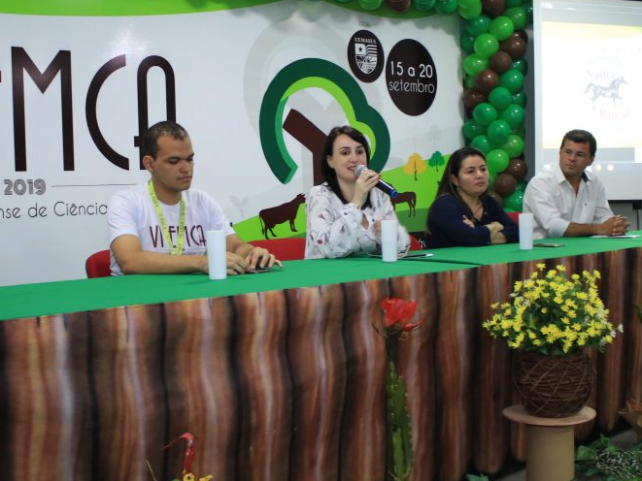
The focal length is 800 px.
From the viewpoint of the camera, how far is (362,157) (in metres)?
3.03

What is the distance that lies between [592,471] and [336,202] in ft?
4.15

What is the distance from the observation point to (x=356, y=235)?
2.85m

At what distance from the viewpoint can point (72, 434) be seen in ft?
5.26

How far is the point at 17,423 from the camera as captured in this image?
1534 mm

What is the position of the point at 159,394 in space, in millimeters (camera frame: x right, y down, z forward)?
(-350, 334, 1736)

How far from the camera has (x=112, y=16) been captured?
4.18 m

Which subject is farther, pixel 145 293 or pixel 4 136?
pixel 4 136

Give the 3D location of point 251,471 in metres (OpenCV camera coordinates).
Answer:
(-0.17, 0.55, 1.90)

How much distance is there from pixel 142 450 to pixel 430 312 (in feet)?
3.04

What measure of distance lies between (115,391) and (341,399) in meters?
0.64

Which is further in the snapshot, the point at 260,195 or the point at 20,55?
the point at 260,195

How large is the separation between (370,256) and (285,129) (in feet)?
7.44

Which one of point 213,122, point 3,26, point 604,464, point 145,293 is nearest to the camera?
point 145,293

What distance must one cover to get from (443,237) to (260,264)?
46.3 inches

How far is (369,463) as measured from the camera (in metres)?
2.15

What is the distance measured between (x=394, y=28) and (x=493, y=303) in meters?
3.46

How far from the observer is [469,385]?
2420mm

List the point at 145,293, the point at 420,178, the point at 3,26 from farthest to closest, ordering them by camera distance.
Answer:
the point at 420,178 → the point at 3,26 → the point at 145,293

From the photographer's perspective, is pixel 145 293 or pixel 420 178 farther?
pixel 420 178

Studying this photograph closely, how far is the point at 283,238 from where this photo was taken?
464 cm

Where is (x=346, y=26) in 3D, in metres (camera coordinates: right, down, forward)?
(0.16, -1.40, 5.23)

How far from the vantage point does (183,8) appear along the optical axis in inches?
175
